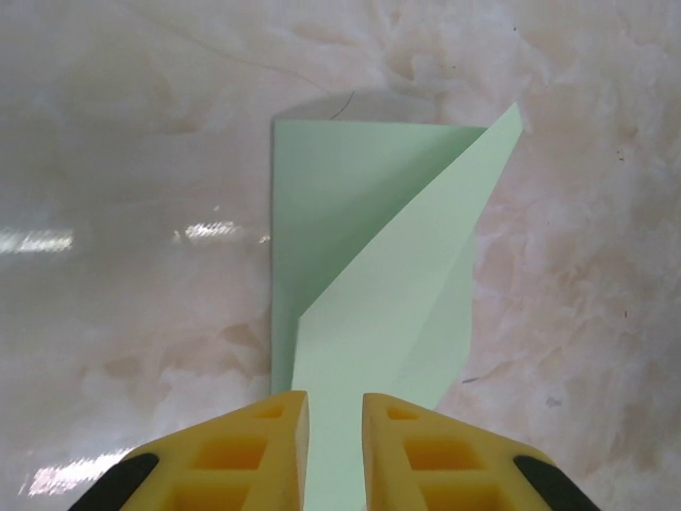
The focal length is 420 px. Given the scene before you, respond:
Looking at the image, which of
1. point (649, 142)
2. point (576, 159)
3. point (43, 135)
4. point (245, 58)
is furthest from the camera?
point (649, 142)

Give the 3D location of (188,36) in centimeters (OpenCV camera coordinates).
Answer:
(-4.3, -6.6, 12.4)

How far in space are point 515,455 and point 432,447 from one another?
14 millimetres

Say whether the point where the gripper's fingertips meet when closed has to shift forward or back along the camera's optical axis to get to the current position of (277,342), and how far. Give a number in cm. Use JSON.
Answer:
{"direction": "forward", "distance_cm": 5.6}

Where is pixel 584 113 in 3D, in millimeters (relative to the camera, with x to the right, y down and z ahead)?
(126, -73, 207)

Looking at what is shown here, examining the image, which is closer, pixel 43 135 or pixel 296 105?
pixel 43 135

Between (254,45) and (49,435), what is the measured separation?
0.439ft

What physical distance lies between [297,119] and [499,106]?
0.10 m

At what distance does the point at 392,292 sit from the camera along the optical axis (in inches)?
5.57

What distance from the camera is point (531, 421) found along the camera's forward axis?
0.22 meters

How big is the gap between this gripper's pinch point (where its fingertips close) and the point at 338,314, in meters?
0.04

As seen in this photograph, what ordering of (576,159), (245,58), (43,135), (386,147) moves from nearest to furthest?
(43,135) → (245,58) → (386,147) → (576,159)

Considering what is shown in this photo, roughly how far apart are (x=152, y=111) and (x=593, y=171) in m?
0.21

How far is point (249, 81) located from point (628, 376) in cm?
27.2

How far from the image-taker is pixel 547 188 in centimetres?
20.2

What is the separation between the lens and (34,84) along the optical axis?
0.11m

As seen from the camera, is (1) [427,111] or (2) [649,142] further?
(2) [649,142]

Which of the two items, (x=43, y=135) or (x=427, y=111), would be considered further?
(x=427, y=111)

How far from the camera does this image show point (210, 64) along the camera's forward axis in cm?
12.8

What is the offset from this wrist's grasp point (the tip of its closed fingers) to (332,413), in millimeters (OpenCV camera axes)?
(-1, 20, 53)

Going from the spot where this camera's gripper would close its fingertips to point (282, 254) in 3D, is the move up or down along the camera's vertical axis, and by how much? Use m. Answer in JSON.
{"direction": "up", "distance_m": 0.036}

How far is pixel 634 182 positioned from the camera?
0.23 metres

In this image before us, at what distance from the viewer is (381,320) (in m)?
0.14

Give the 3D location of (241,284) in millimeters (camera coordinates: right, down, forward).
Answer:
(-31, 9, 141)

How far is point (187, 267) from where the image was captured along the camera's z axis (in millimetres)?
132

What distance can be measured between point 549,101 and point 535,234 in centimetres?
6.3

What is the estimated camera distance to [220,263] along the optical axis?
0.14m
